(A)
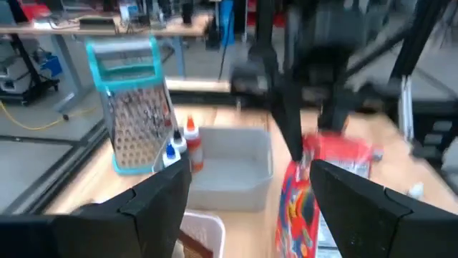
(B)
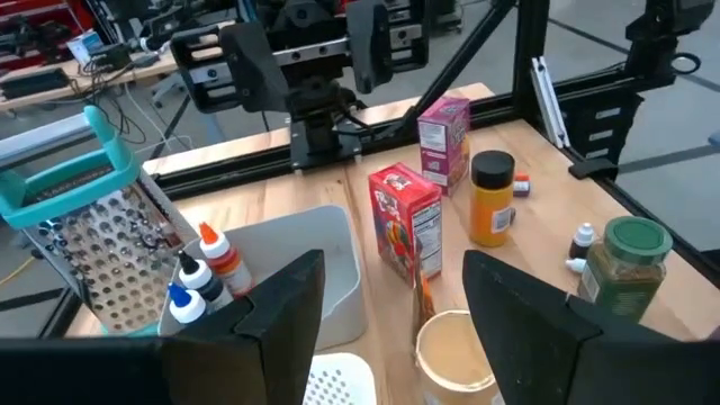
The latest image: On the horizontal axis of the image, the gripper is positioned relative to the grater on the right.
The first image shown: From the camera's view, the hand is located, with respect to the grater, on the right.
